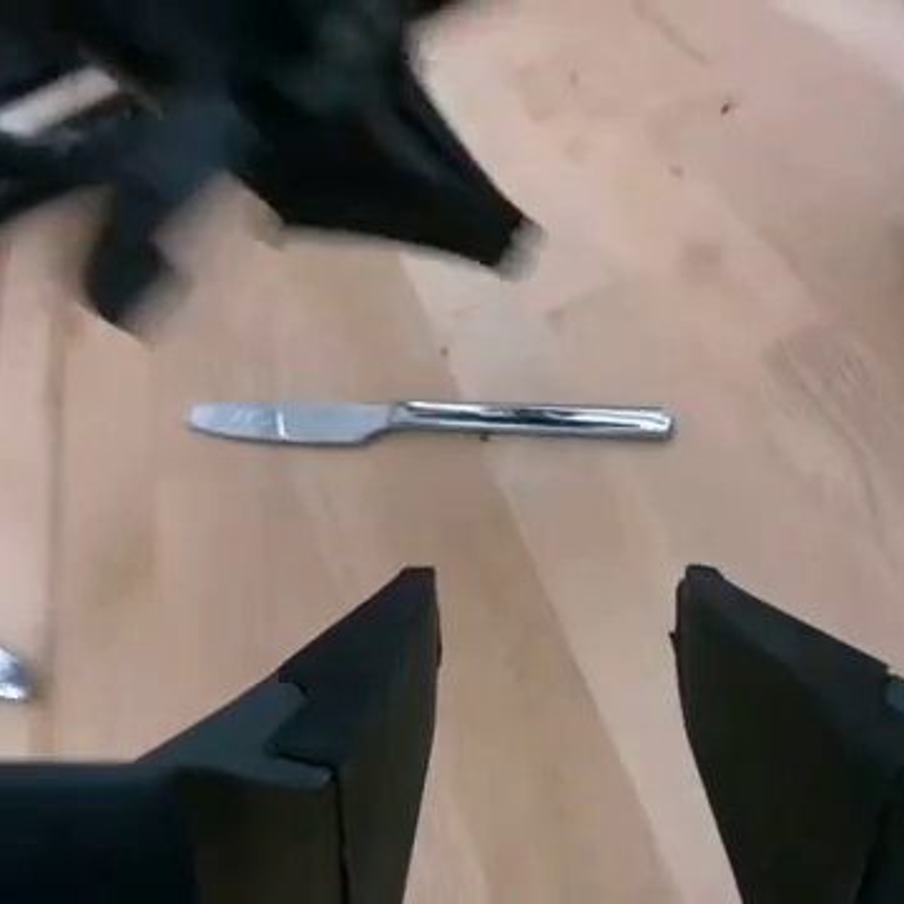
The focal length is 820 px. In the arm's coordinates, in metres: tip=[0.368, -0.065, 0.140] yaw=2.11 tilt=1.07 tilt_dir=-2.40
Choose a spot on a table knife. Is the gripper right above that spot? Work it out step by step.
Table knife: pixel (428, 420)
Going straight down, the gripper lands at: (705, 843)
Error right in the image ≈ -0.082 m
Error up in the image ≈ 0.162 m
Image right, in the arm's axes = (cos(yaw), sin(yaw)) = (cos(2.11), sin(2.11)) = (-0.513, 0.858)
Image up, in the arm's axes = (-sin(yaw), cos(yaw)) = (-0.858, -0.513)
Move = error right × image right + error up × image up = -0.082 × (-0.513, 0.858) + 0.162 × (-0.858, -0.513) = (-0.097, -0.153) m
New position = tip + move = (0.368, -0.065) + (-0.097, -0.153) = (0.271, -0.218) m
Distance to move = √((-0.097)² + (-0.153)²) = 0.181 m
Lined up (within 0.02 m)? 0.181 ≥ 0.02, so no
